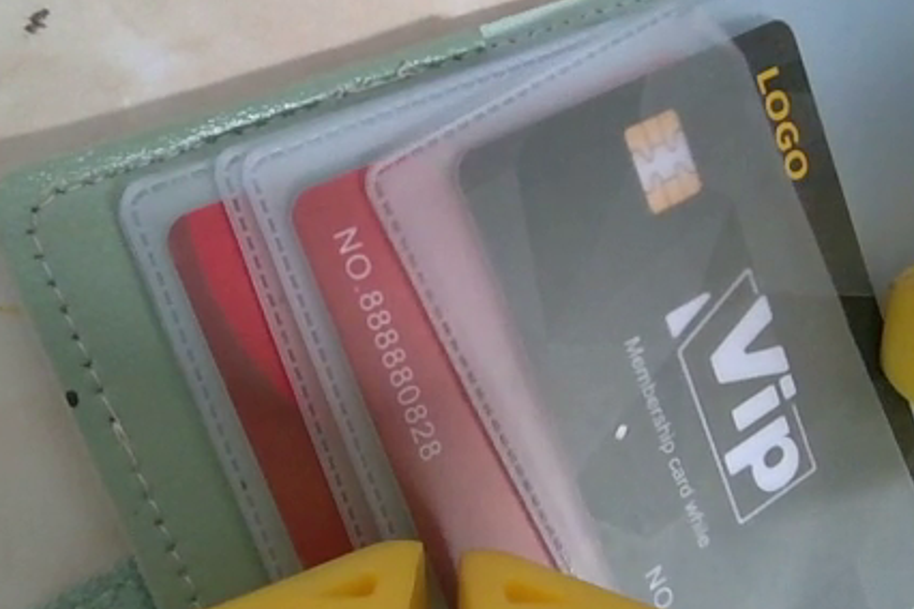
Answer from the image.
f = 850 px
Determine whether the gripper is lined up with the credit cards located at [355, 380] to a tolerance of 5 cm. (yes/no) Yes
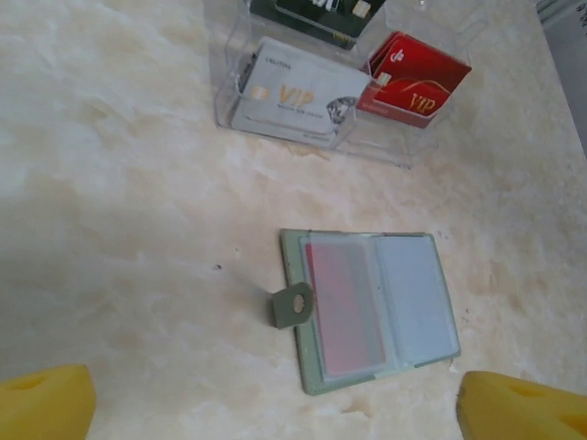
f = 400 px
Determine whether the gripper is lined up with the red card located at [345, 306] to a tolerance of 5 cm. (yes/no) No
